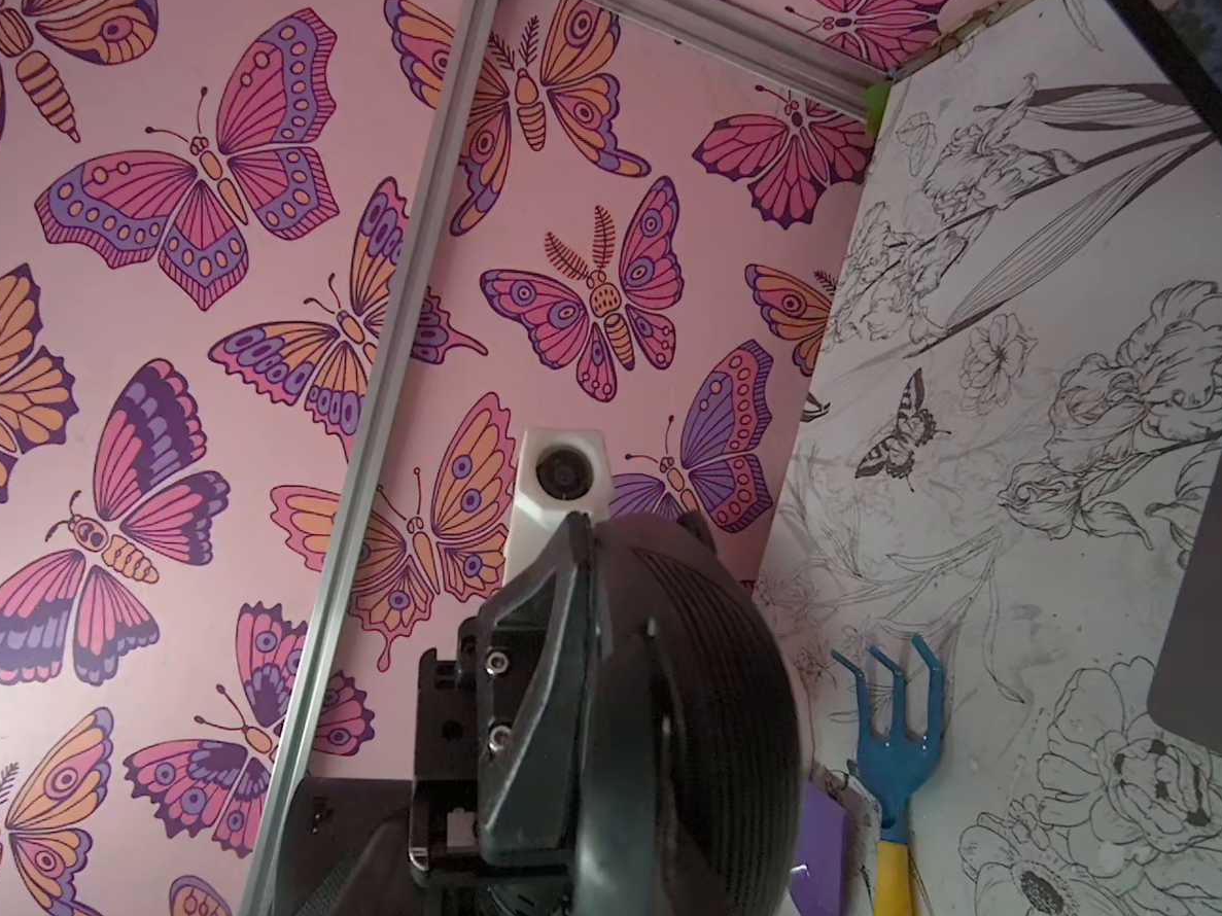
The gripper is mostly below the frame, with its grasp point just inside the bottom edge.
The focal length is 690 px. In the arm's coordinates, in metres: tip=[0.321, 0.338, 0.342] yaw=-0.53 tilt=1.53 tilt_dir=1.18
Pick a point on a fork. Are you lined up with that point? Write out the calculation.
Fork: pixel (891, 761)
Going straight down, the gripper lands at: (628, 883)
Gap right in the image ~ -0.215 m (measured in the arm's xy plane; from this camera angle, the point appears right of the landing spot)
Gap up in the image ~ 0.224 m
Image right, in the arm's axes = (cos(yaw), sin(yaw)) = (cos(-0.53), sin(-0.53)) = (0.863, -0.506)
Image up, in the arm's axes = (-sin(yaw), cos(yaw)) = (0.506, 0.863)
Move = gap right * image right + gap up * image up = -0.215 * (0.863, -0.506) + 0.224 * (0.506, 0.863) = (-0.072, 0.302) m
Goal = tip + move = (0.321, 0.338) + (-0.072, 0.302) = (0.249, 0.640) m
Distance to move = sqrt((-0.072)**2 + 0.302**2) = 0.310 m
Lined up (within 0.02 m)? 0.310 >= 0.02, so no
